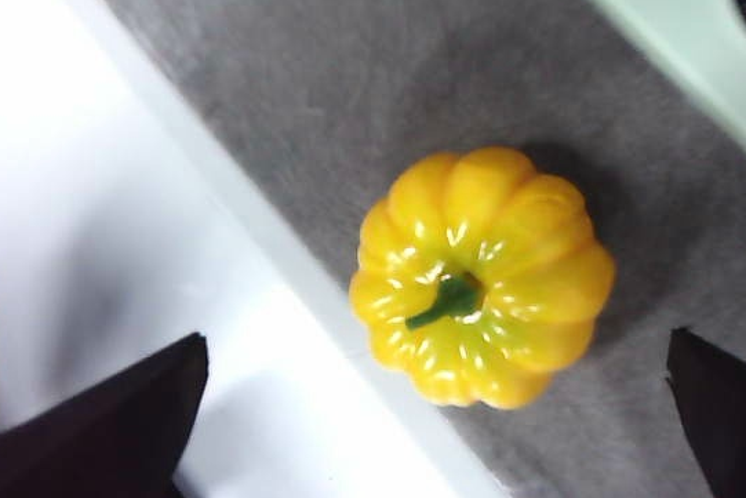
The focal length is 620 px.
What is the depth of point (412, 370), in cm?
19.4
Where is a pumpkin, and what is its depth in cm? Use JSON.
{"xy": [480, 272], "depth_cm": 18.1}
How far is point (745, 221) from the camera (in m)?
0.203
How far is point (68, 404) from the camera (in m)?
0.093
